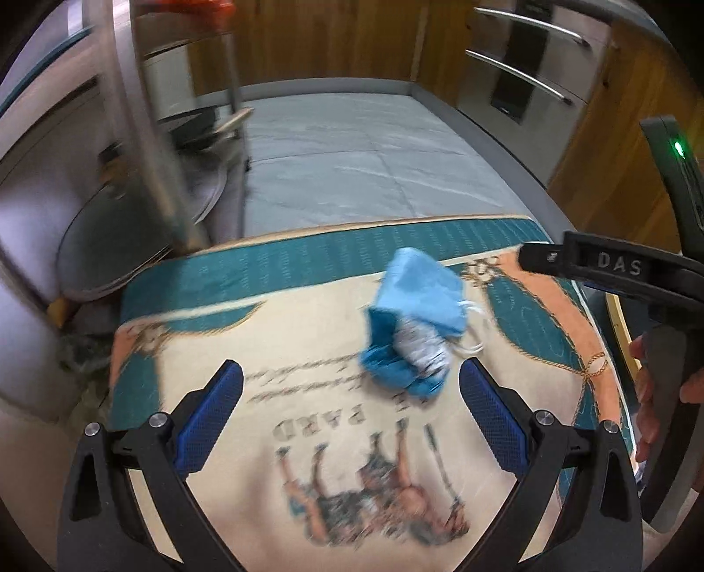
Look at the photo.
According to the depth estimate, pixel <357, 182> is 69.9cm from the camera.
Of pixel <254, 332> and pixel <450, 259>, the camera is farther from pixel <450, 259>.
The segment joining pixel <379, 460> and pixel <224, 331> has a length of 15.1cm.
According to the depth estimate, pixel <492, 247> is 26.3cm from the camera.
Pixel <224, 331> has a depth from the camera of 19.8cm.
